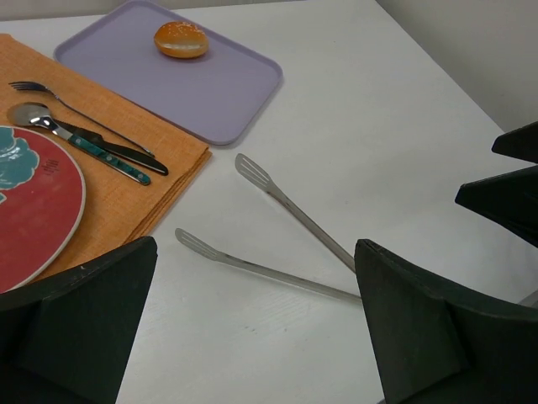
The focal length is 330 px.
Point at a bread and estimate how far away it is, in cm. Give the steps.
Pixel: (180, 39)
Edges: (154, 36), (207, 42)
Size in the image = √((207 - 154)² + (42 - 36)²) = 53 px
Real size ≈ 8.4 cm
Depth = focal length × real size / size in the image = 330 × 8.4 / 53 = 52.3 cm
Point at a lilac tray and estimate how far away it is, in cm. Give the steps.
Pixel: (212, 94)
Edges: (93, 23), (257, 110)
Size in the image = √((257 - 93)² + (110 - 23)²) = 186 px
Real size ≈ 30.6 cm
Depth = focal length × real size / size in the image = 330 × 30.6 / 186 = 54.3 cm
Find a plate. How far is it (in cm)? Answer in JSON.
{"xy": [42, 180], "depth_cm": 36.1}
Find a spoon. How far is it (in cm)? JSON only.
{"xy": [29, 114], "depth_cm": 41.0}
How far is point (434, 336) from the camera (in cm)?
7.8
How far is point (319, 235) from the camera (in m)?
0.42
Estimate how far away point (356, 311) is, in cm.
38.3
